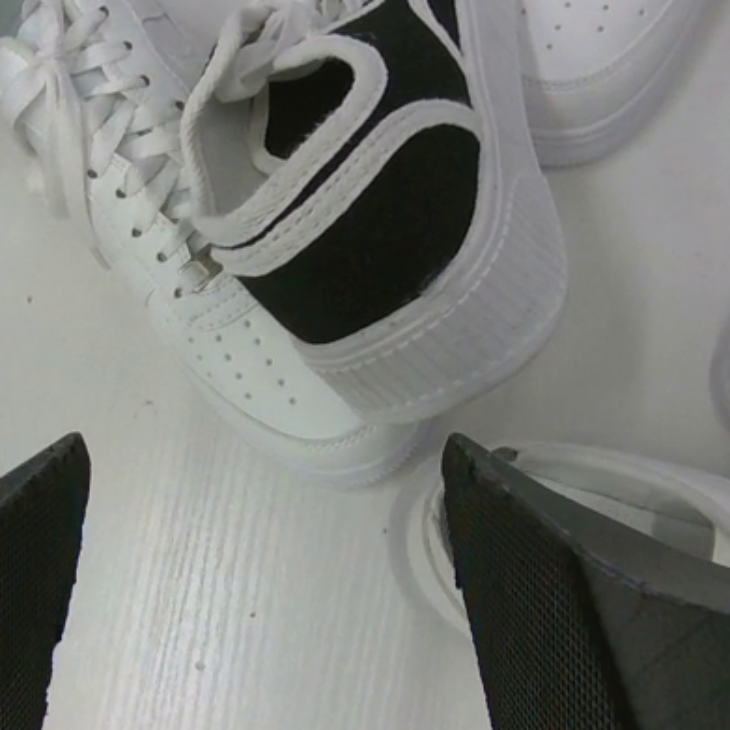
Compared with the white sneaker at (73, 51), which side edge of the frame is the black-and-white sneaker at (372, 187) closer to, left or right? Answer: Right.
If the black-and-white sneaker at (372, 187) and the white sneaker at (73, 51) got mixed up and traded places, where would the black-and-white sneaker at (372, 187) sit relative to the white sneaker at (73, 51) afterward, right or left? Answer: Left.
A robot must accept the correct claim about distance to the camera. Which does it accept: the black-and-white sneaker at (372, 187) is nearer or the white sneaker at (73, 51) is nearer? Answer: The black-and-white sneaker is nearer.
If the photo were rotated 90 degrees clockwise, which would be further right: the white sneaker at (73, 51) or the black-and-white sneaker at (372, 187)? Answer: The white sneaker.
Suppose the black-and-white sneaker at (372, 187) were placed in the white sneaker at (73, 51)'s spot. Would it appear larger in the camera image than it does now? Answer: No.
